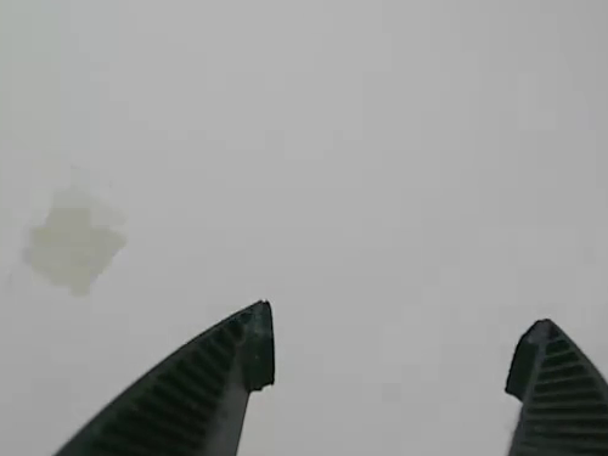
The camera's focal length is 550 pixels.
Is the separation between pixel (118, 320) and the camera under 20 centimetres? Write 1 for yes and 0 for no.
0
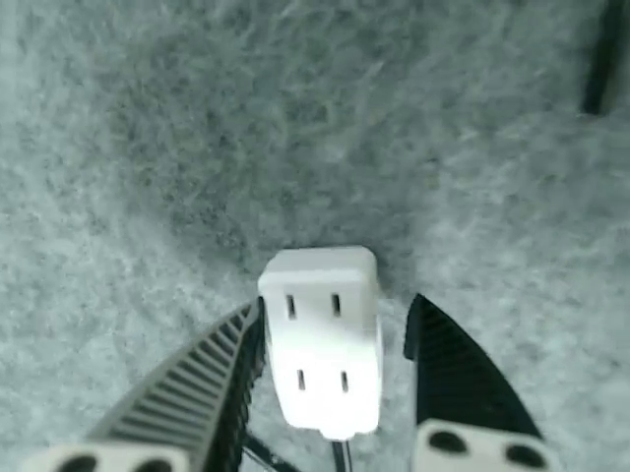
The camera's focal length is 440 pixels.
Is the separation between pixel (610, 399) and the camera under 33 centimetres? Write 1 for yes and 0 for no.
1
